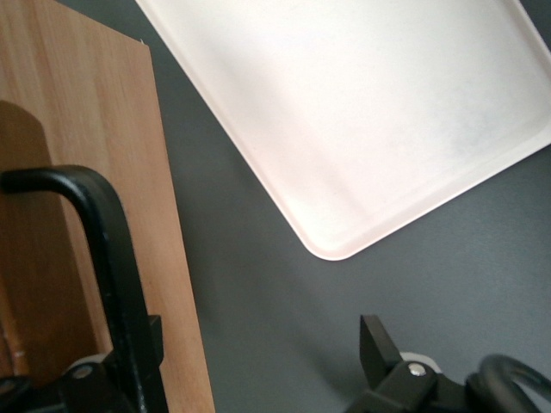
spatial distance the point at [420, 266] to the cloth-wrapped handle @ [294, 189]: Not in view
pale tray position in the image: [362, 111]
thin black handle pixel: [108, 249]
